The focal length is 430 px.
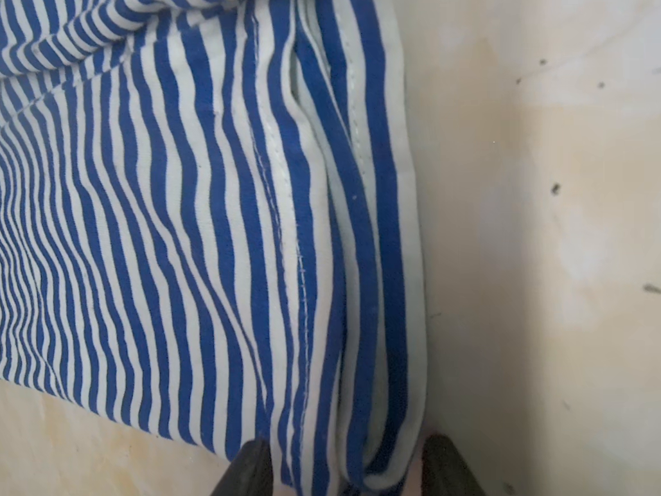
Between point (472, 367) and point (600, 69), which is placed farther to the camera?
point (472, 367)

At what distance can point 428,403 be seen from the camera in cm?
9.9

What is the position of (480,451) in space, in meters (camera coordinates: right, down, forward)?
(0.033, 0.041, 0.094)

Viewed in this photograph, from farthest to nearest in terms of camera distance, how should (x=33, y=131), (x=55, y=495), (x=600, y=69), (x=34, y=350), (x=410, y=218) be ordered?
(x=55, y=495)
(x=34, y=350)
(x=33, y=131)
(x=410, y=218)
(x=600, y=69)

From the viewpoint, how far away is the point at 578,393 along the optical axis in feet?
0.27

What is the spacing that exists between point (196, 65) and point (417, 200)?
0.06 metres

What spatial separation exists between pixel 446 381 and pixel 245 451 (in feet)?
0.15

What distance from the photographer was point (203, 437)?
0.437 feet

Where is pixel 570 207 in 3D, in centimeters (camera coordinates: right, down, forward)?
(4.3, -0.7, 7.5)

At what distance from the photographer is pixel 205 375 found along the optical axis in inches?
5.22

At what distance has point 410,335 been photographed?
93mm

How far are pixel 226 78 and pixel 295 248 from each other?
0.140ft

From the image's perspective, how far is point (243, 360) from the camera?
0.12m

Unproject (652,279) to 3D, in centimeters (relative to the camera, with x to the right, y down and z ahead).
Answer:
(5.4, 0.5, 7.1)

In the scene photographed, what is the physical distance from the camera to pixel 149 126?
0.12 m

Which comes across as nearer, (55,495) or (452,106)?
(452,106)

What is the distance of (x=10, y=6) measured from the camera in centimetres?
15.4

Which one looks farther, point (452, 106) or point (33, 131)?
point (33, 131)

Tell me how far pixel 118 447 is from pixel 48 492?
0.290 feet

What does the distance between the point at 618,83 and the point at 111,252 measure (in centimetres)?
14.5

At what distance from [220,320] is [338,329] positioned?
4.9 centimetres

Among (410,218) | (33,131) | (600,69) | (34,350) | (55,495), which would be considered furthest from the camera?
(55,495)

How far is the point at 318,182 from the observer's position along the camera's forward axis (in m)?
0.09
